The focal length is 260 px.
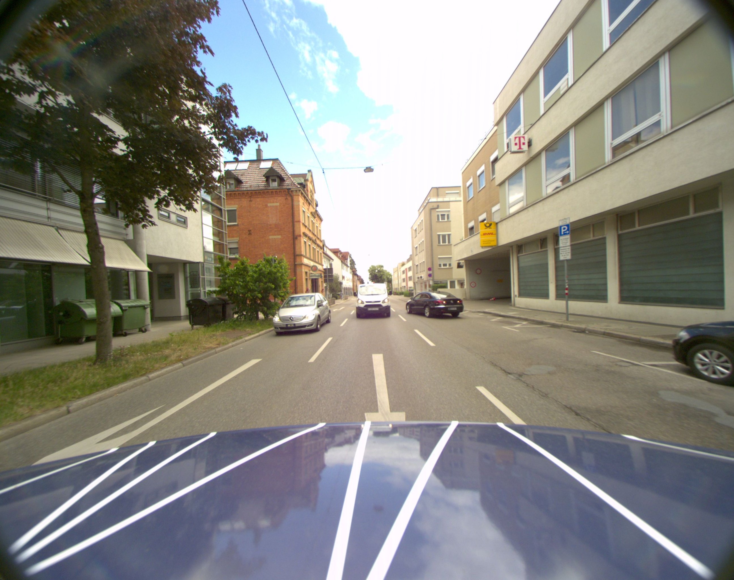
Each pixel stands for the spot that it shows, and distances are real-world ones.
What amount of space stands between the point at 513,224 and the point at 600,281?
5900mm

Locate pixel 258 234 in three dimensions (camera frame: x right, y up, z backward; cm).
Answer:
(-1050, 560, -2467)

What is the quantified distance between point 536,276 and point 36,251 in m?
20.7

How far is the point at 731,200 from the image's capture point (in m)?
6.69

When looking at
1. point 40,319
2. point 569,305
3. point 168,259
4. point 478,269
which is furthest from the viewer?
point 478,269

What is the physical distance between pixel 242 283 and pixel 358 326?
19.1 ft

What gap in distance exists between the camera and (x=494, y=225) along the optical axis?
16974 millimetres

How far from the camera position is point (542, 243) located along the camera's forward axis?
50.9 feet

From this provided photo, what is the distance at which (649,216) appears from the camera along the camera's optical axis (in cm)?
901

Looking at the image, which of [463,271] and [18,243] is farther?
[463,271]

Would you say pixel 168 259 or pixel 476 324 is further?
pixel 168 259

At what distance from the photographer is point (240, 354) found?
7.73 metres

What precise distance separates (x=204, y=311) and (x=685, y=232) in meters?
17.4

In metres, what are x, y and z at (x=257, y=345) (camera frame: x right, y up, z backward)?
(-3.80, -1.82, -8.84)

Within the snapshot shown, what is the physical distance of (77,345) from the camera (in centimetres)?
856

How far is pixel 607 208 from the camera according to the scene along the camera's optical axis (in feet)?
30.0

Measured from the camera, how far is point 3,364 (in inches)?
272

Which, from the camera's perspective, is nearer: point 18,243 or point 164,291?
point 18,243

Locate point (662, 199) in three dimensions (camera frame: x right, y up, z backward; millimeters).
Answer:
(8734, 2771, -7647)

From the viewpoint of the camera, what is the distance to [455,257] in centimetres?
2595

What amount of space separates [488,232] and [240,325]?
15.7 m

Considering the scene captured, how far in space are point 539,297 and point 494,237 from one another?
4762 mm

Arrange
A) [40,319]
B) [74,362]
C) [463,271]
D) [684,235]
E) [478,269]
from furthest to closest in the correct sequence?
[463,271], [478,269], [40,319], [684,235], [74,362]
